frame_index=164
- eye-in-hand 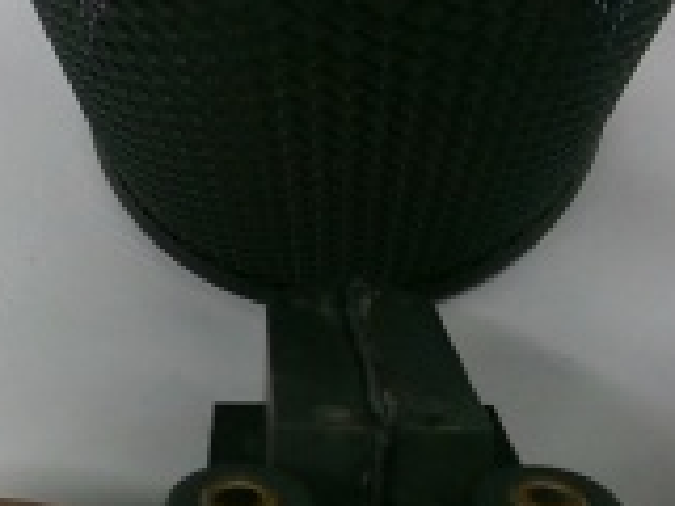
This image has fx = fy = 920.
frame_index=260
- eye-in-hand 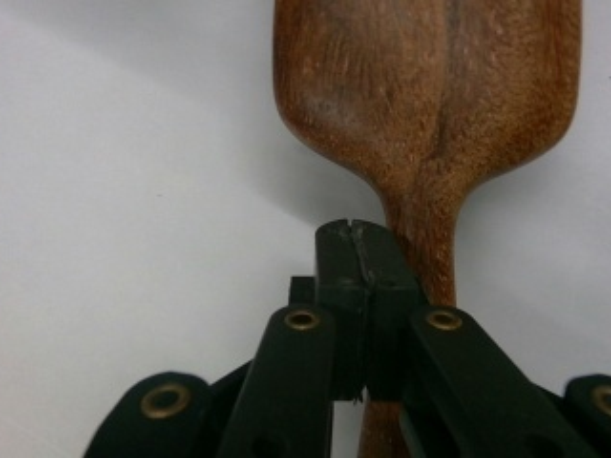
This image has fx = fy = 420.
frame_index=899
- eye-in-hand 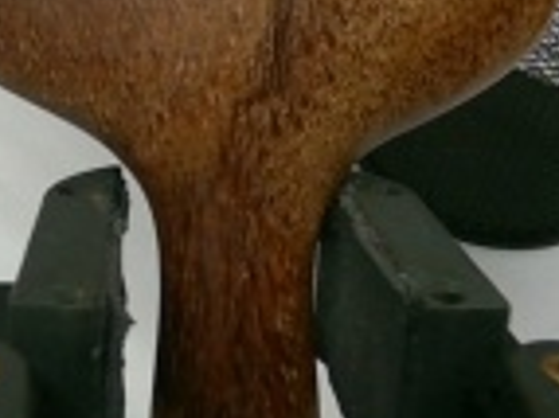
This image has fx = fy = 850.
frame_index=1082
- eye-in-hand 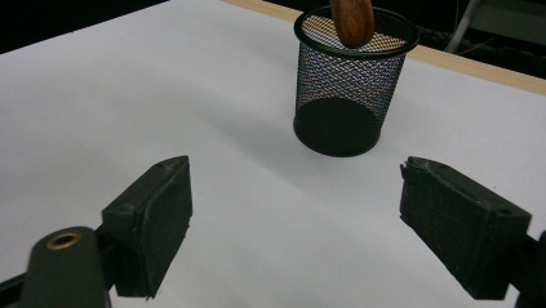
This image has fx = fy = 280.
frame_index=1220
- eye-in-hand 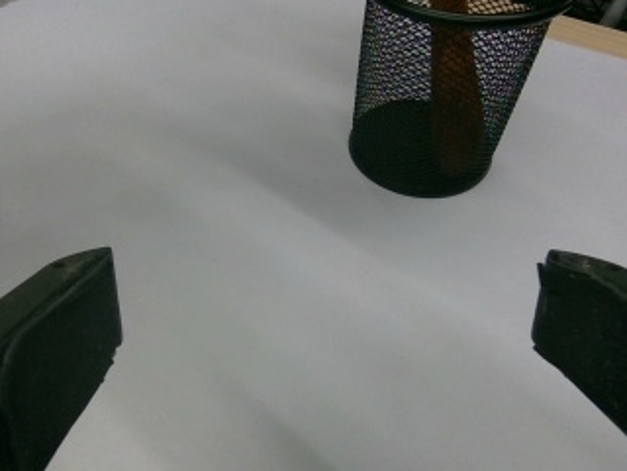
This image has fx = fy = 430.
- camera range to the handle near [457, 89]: 18.8 centimetres
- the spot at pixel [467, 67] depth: 17.8 centimetres
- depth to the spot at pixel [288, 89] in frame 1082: 32.0 centimetres
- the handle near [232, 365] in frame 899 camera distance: 8.8 centimetres
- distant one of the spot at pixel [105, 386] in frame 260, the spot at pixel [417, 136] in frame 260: The spot at pixel [105, 386] in frame 260
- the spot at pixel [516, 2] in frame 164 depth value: 8.6 centimetres
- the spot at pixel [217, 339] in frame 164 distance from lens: 13.6 centimetres
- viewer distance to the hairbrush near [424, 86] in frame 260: 8.5 centimetres
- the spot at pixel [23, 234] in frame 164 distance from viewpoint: 14.2 centimetres
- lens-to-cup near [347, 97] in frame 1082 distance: 20.5 centimetres
